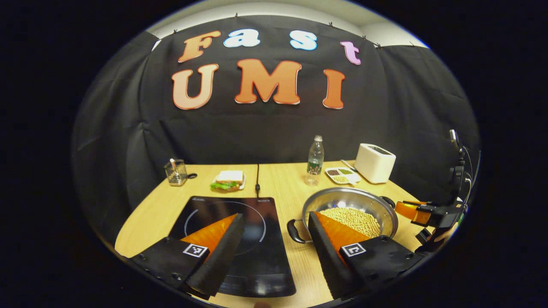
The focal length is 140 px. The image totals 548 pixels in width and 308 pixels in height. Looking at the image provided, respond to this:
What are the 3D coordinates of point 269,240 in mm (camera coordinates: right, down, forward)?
(-11, 218, 258)

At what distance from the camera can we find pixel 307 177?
57.8cm

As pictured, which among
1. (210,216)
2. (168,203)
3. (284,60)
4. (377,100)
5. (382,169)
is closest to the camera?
(210,216)

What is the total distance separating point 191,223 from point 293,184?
0.443 m

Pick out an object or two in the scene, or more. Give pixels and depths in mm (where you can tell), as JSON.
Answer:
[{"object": "plate", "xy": [244, 182], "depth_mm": 574}, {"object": "black induction cooktop", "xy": [214, 214], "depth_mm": 323}, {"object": "water bottle", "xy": [315, 160]}, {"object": "glass holder", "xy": [176, 172]}, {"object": "white toaster", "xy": [375, 162], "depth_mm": 514}]

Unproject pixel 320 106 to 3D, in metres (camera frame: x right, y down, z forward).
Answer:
(0.286, -0.352, 0.769)

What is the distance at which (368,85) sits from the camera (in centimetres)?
72.4

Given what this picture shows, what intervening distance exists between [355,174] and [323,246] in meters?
0.671

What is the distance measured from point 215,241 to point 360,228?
40.4 cm

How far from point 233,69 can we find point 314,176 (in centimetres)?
78.7

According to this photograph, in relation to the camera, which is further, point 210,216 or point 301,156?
point 301,156

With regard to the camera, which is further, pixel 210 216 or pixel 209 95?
pixel 209 95

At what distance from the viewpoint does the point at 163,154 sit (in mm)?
750

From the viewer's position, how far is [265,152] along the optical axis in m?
0.836

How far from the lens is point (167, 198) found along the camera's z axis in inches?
15.89

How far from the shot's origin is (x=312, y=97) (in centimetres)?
74.4

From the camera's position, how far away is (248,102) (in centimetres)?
71.3

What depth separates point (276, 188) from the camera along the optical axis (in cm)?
55.6
